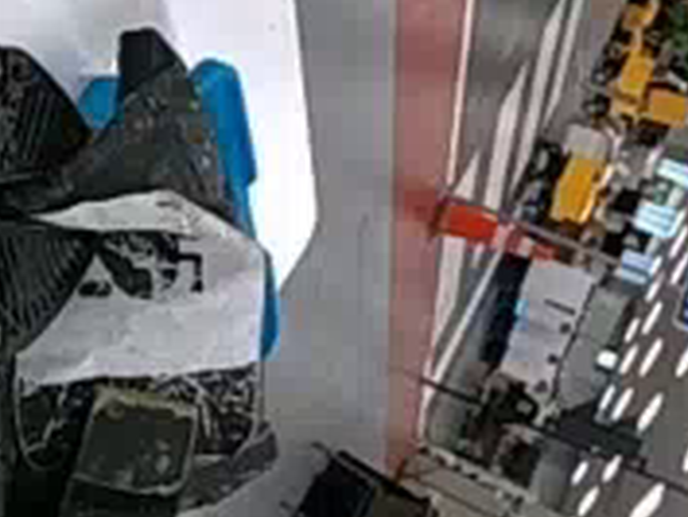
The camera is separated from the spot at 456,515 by 771 cm.
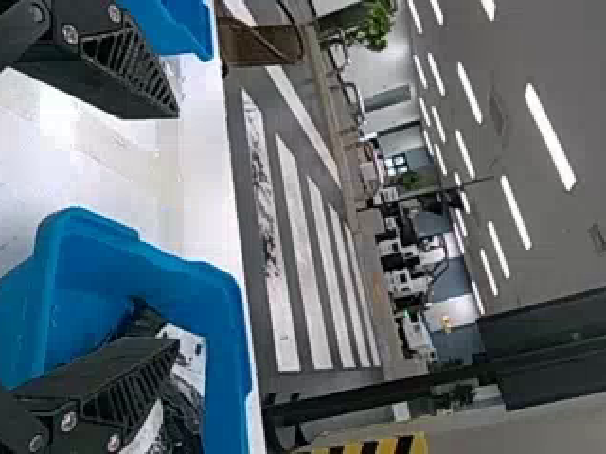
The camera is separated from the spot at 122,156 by 45 cm.
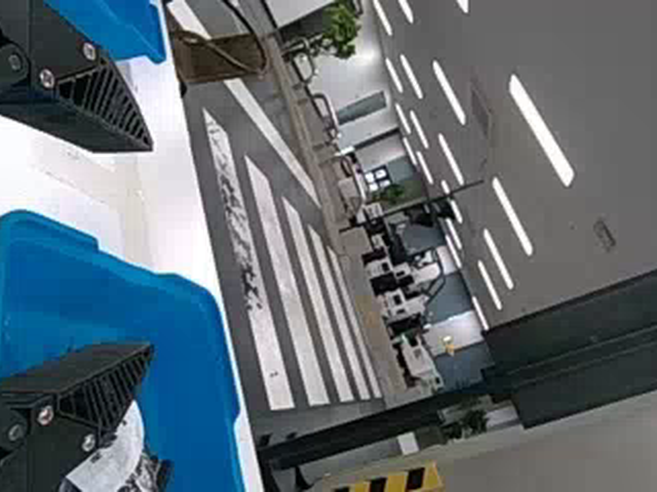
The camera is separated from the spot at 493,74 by 508 cm.
